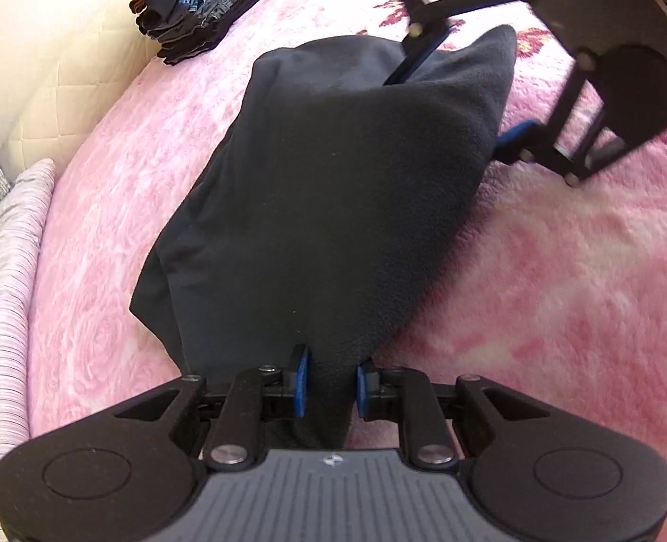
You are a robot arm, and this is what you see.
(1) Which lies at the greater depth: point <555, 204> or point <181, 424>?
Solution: Point <555, 204>
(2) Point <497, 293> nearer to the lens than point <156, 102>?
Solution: Yes
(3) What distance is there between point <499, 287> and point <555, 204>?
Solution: 53 mm
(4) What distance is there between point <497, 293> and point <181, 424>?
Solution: 135 mm
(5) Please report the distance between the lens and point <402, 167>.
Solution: 154 mm
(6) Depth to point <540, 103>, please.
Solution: 167 mm
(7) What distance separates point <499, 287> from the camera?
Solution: 146 mm
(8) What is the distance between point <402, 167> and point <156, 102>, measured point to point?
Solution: 693 mm
